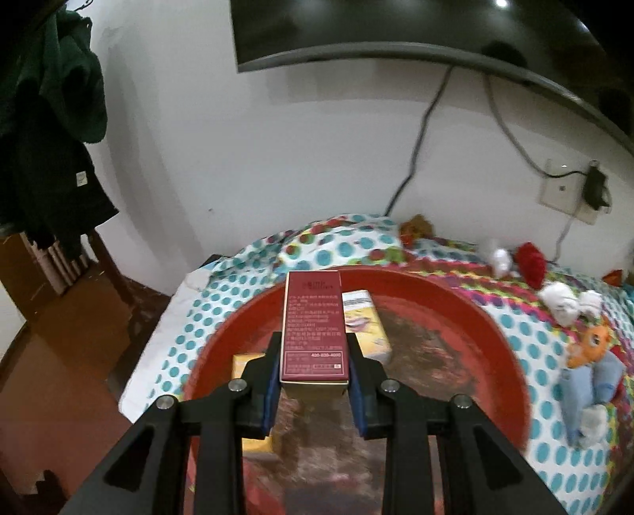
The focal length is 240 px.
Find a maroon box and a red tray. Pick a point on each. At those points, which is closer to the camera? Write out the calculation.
Maroon box: at (313, 329), depth ≈ 10.0 cm
Red tray: at (495, 329), depth ≈ 20.4 cm
Depths: 10.0 < 20.4
Closer to the camera: maroon box
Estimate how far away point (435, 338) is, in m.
0.25
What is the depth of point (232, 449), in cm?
4.6
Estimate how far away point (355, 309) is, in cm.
25.7
